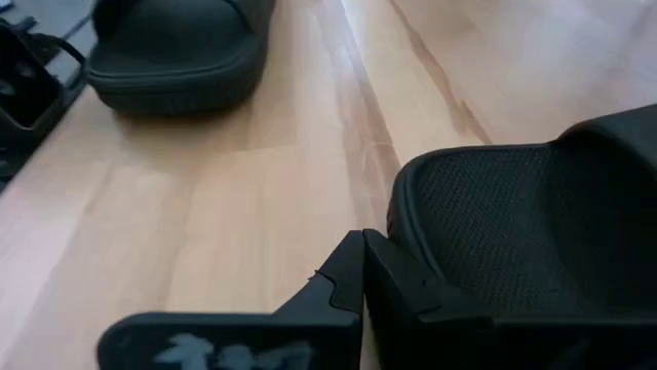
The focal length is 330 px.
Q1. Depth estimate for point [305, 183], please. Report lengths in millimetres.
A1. Approximately 151 mm.

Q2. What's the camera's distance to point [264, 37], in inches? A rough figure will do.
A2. Approximately 8 in.

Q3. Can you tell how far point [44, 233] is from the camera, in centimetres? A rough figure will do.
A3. Approximately 14 cm.

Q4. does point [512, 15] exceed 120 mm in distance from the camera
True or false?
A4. True.

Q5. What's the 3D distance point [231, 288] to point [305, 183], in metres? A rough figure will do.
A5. Approximately 0.06 m.

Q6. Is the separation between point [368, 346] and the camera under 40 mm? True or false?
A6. False.

